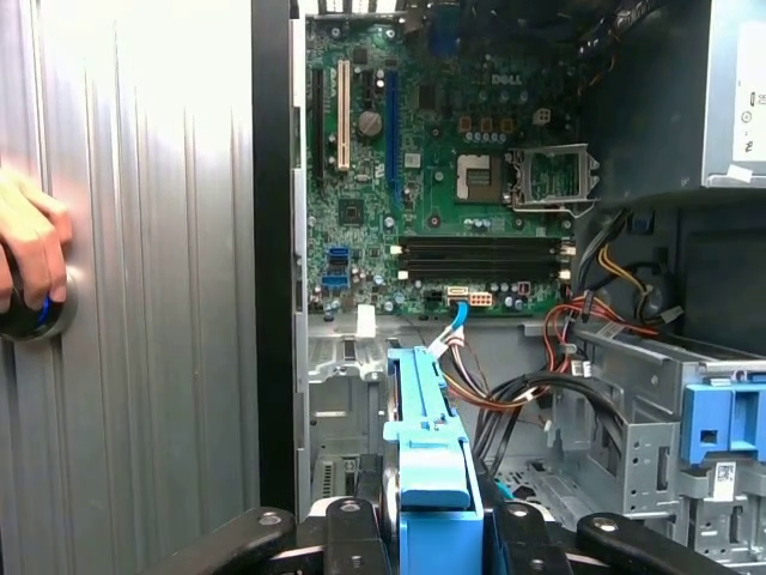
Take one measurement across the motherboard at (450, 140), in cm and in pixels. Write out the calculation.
True size ≈ 21.8 cm
Edge pixels: (450, 46), (451, 305)
Size in pixels = √((451 − 450)² + (305 − 46)²) = 259 px
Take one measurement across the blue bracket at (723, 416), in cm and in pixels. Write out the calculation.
True size ≈ 3.9 cm
Edge pixels: (723, 386), (723, 451)
Size in pixels = 451 − 386 = 65 px
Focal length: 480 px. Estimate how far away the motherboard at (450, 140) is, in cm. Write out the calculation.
Depth = focal length × true size ÷ size in pixels = 480 × 21.8 ÷ 259 = 40.4 cm
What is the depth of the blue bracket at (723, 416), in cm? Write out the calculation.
Depth = focal length × true size ÷ size in pixels = 480 × 3.9 ÷ 65 = 28.8 cm
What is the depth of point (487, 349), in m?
0.438
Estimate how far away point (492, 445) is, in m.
0.443
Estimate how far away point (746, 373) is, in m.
0.285
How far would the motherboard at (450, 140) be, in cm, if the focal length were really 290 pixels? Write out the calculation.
Depth = focal length × true size ÷ size in pixels = 290 × 21.8 ÷ 259 = 24.4 cm
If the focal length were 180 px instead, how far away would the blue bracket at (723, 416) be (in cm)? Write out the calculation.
Depth = focal length × true size ÷ size in pixels = 180 × 3.9 ÷ 65 = 10.8 cm
